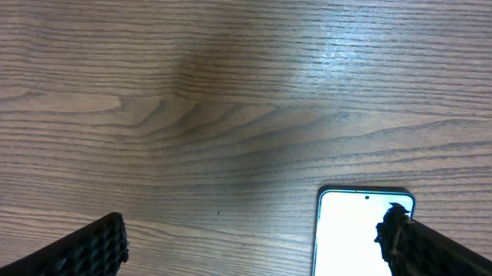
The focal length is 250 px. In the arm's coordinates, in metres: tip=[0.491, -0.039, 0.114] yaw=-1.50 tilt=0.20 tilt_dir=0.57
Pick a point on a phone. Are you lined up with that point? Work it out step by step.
Phone: at (352, 206)
Spot straight below the gripper: (260, 140)
Offset right in the image ≈ 0.079 m
Offset up in the image ≈ -0.055 m
Image right, in the arm's axes = (cos(yaw), sin(yaw)) = (cos(-1.50), sin(-1.50)) = (0.071, -0.997)
Image up, in the arm's axes = (-sin(yaw), cos(yaw)) = (0.997, 0.071)
Move = offset right × image right + offset up × image up = 0.079 × (0.071, -0.997) + (-0.055) × (0.997, 0.071) = (-0.049, -0.083) m
Target = tip + move = (0.491, -0.039) + (-0.049, -0.083) = (0.442, -0.122) m
Length of the move = √((-0.049)² + (-0.083)²) = 0.096 m
Lined up (within 0.02 m)? 0.096 ≥ 0.02, so no
